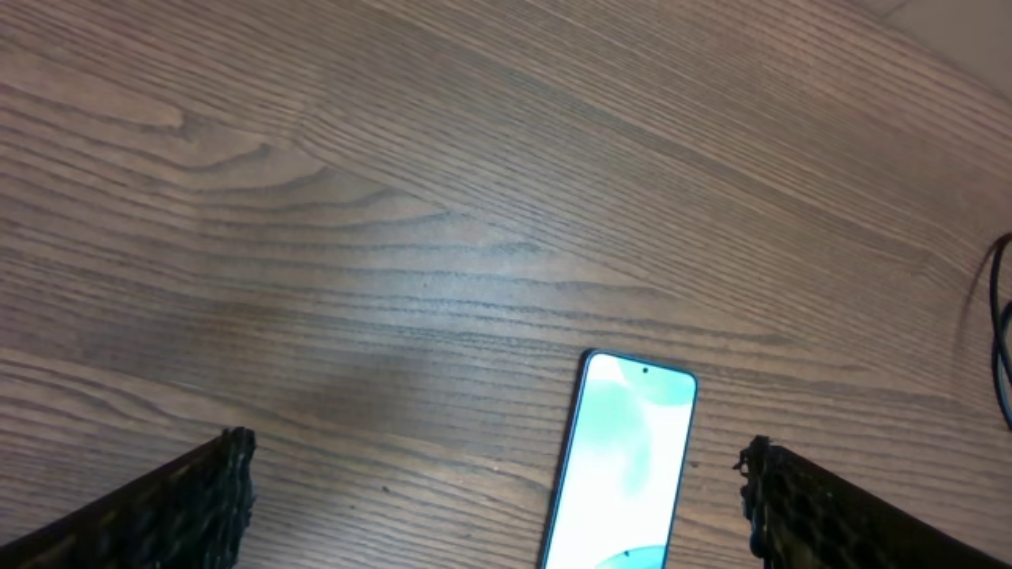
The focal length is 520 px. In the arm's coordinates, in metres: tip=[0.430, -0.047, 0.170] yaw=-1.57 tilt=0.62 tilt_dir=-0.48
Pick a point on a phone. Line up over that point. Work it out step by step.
Phone: at (634, 397)
Spot straight below the gripper: (396, 376)
Offset right in the image ≈ 0.134 m
Offset up in the image ≈ -0.014 m
Image right, in the arm's axes = (cos(yaw), sin(yaw)) = (cos(-1.57), sin(-1.57)) = (0.001, -1.000)
Image up, in the arm's axes = (-sin(yaw), cos(yaw)) = (1.000, 0.001)
Move = offset right × image right + offset up × image up = 0.134 × (0.001, -1.000) + (-0.014) × (1.000, 0.001) = (-0.014, -0.134) m
New position = tip + move = (0.430, -0.047) + (-0.014, -0.134) = (0.416, -0.181) m
Distance to move = √((-0.014)² + (-0.134)²) = 0.135 m
Already lined up (within 0.02 m)? 0.135 ≥ 0.02, so no
